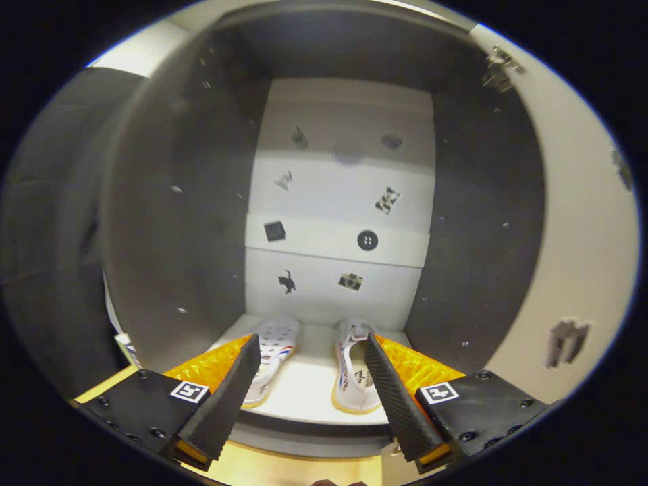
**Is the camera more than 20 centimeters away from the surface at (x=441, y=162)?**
yes

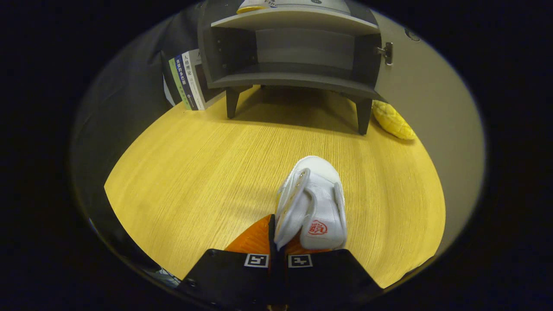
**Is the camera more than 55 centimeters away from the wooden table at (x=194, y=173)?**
no

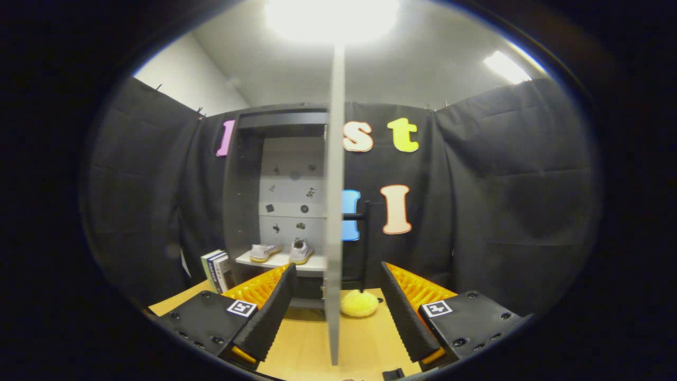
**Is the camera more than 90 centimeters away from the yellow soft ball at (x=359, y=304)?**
no

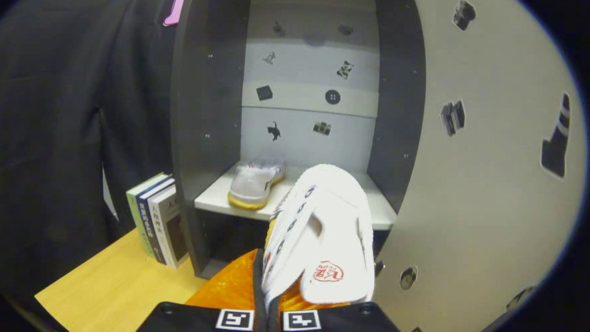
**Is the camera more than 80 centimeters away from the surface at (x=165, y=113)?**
no

